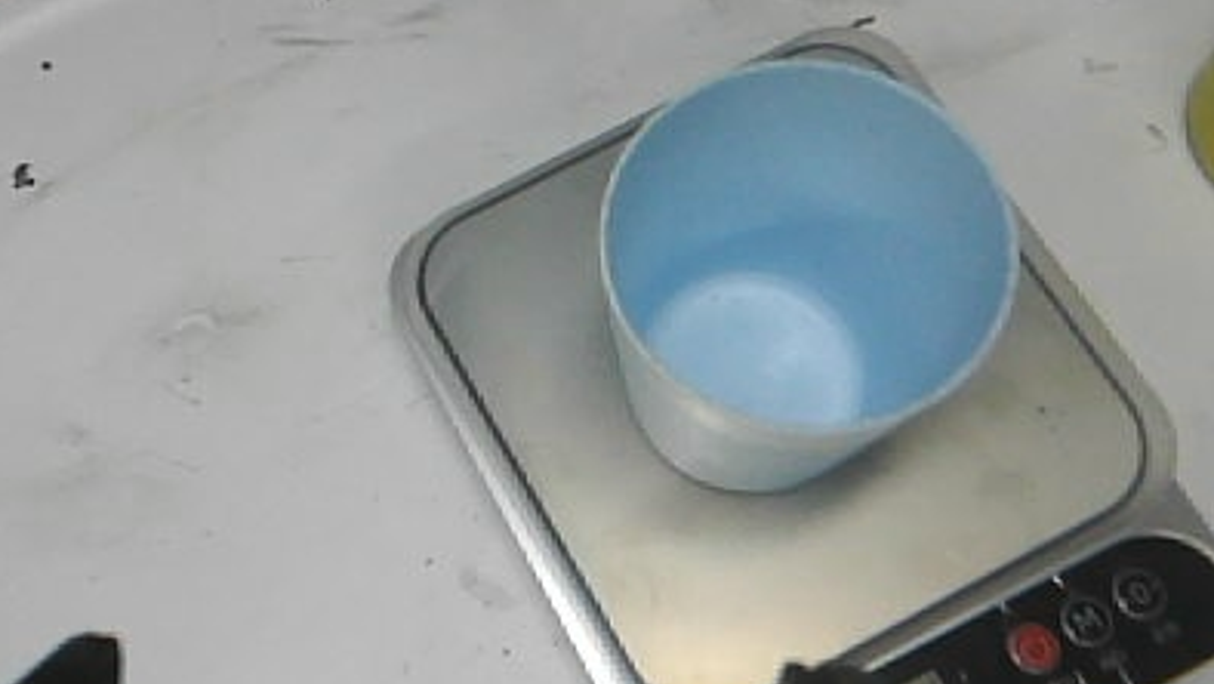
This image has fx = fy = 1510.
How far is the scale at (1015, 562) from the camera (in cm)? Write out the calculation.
True span ≈ 14.5 cm
Opposite edges: (564, 622), (1104, 331)
Span in the image = sqrt((1104 - 564)^2 + (622 - 331)^2) = 613 px
Depth = focal length * true span / span in the image = 1510 * 14.5 / 613 = 35.7 cm
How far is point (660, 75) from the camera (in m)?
0.428
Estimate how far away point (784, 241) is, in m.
0.343
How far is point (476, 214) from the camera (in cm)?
37.4
